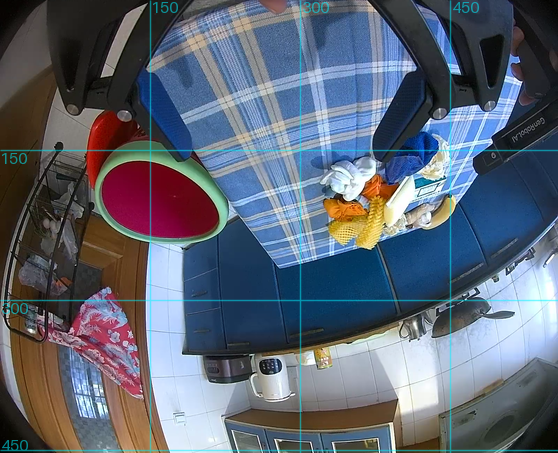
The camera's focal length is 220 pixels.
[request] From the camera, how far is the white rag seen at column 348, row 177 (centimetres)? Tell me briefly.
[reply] It's about 25.1 cm away.
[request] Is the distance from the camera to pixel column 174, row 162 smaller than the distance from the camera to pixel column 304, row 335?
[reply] yes
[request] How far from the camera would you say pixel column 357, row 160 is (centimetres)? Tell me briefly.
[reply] About 27.0 cm from the camera.
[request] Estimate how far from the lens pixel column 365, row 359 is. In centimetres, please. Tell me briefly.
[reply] Its depth is about 101.0 cm.
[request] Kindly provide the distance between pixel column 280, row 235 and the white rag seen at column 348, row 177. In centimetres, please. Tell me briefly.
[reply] Around 20.6 cm.
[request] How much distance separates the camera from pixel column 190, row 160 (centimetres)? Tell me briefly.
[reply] Roughly 26.0 cm from the viewpoint.
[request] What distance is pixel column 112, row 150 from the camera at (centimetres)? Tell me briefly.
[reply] Depth: 27.8 cm.
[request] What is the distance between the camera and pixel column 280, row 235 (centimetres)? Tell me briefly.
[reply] Approximately 42.1 cm.
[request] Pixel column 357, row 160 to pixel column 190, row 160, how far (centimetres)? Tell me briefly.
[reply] 22.4 cm
